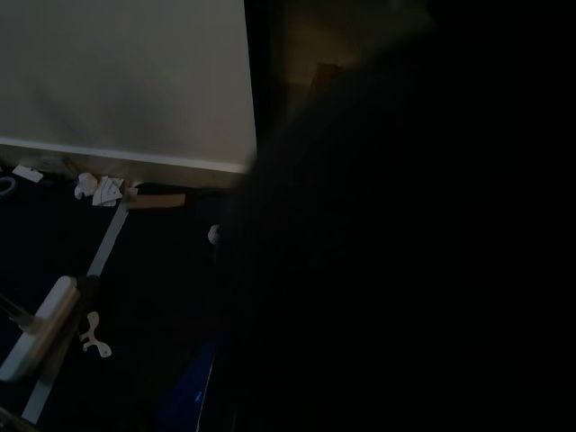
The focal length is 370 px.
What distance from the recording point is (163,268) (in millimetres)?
763

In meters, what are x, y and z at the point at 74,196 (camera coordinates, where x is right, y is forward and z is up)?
(-0.491, 0.849, 0.031)

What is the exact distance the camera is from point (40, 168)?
867 millimetres

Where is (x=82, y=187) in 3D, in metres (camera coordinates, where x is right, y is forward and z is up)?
(-0.467, 0.841, 0.051)

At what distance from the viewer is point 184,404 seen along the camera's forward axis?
61.2cm

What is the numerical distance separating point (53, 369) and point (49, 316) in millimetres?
101

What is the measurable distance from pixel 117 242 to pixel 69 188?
0.198m

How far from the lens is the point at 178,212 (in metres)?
0.831

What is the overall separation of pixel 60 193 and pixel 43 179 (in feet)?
0.193

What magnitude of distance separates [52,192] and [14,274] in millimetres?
203

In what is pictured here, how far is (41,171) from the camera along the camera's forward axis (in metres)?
0.871

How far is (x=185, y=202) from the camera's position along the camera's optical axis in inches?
32.99

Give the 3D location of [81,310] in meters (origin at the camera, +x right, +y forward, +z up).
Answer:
(-0.388, 0.694, -0.195)

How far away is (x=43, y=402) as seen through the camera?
2.053 ft

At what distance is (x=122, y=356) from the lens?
0.662 m

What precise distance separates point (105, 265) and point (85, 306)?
9.6cm

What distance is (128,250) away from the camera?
786 millimetres

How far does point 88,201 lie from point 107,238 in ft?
0.375
